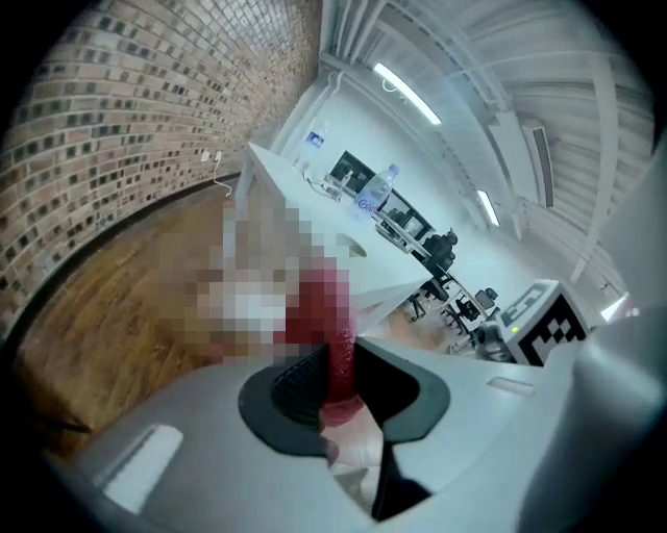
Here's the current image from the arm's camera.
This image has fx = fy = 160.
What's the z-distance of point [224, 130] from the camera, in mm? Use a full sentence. The distance between the lens and point [224, 130] is 1085 mm.
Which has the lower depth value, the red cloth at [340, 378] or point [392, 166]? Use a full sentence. Of the two, the red cloth at [340, 378] and point [392, 166], the one nearest the camera is the red cloth at [340, 378].
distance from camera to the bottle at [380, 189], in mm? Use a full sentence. The bottle at [380, 189] has a depth from the camera of 417 mm.
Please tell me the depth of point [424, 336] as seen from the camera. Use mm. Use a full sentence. The depth of point [424, 336] is 1972 mm.
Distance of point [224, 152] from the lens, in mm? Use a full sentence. The depth of point [224, 152] is 1335 mm.
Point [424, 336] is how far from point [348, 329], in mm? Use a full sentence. Taking depth into account, point [348, 329] and point [424, 336] are 2489 mm apart.
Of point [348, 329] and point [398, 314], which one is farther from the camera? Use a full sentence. Between point [398, 314] and point [348, 329], the more distant from the lens is point [398, 314].
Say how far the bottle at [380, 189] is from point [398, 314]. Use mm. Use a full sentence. A string stretched from the bottle at [380, 189] to point [398, 314] would measure 2010 mm.
